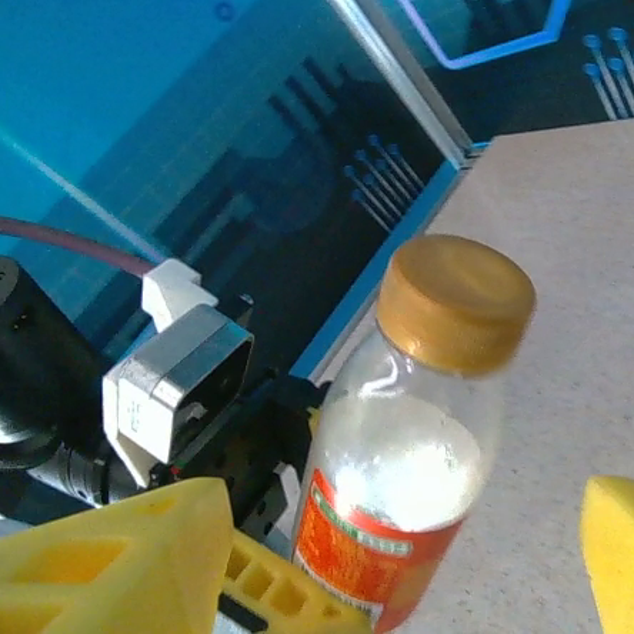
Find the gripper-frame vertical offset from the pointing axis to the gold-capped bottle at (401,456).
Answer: Move the gripper 1.5 inches down.
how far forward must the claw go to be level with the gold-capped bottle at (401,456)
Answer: 2.1 inches or so.
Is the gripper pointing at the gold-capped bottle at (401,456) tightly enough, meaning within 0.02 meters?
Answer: no
